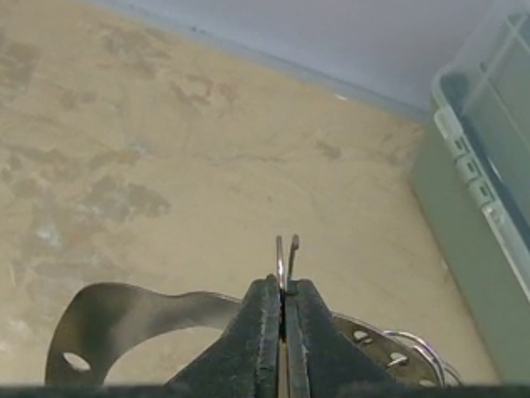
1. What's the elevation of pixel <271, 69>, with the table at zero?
Approximately 0.000 metres
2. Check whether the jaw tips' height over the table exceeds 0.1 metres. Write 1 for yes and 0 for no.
1
